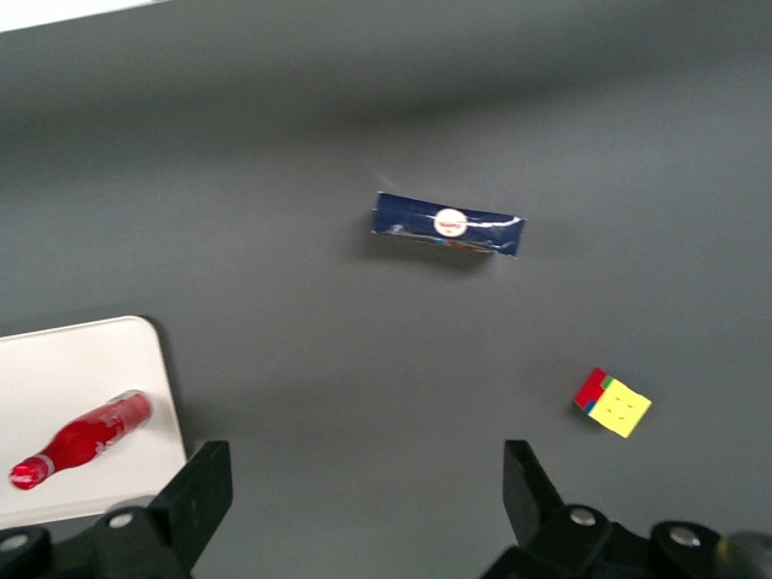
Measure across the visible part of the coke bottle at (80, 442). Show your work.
Physical size ≈ 4.9 cm
Edges: (68, 423), (92, 459)
Apparent size = √((92 − 68)² + (459 − 423)²) = 43 px
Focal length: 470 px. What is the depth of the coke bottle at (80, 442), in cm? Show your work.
Depth = focal length × physical size ÷ apparent size = 470 × 4.9 ÷ 43 = 53.6 cm
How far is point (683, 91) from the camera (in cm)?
58.3
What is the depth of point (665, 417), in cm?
62.8
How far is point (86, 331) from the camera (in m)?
0.625
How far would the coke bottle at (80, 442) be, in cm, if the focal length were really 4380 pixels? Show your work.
Depth = focal length × physical size ÷ apparent size = 4380 × 4.9 ÷ 43 = 499.1 cm
